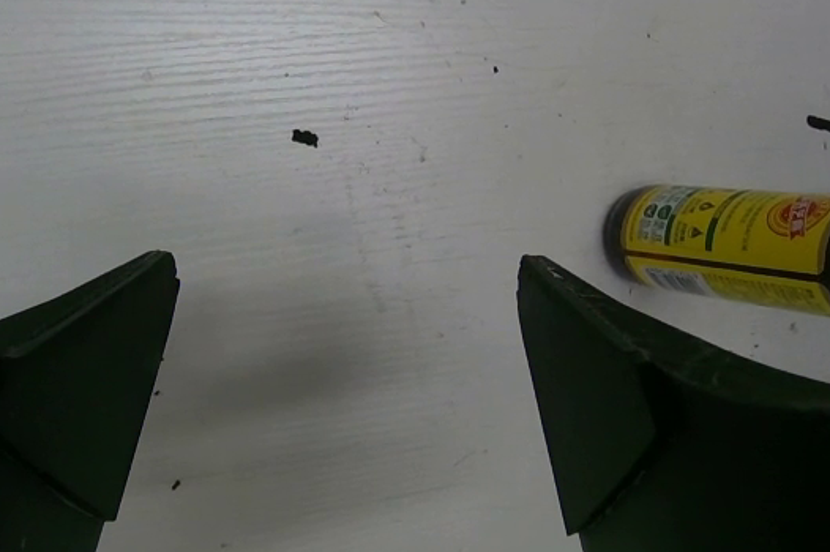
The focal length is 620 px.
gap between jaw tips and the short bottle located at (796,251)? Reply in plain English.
The separation between the fingertips and the short bottle located at (796,251) measures 5.5 in.
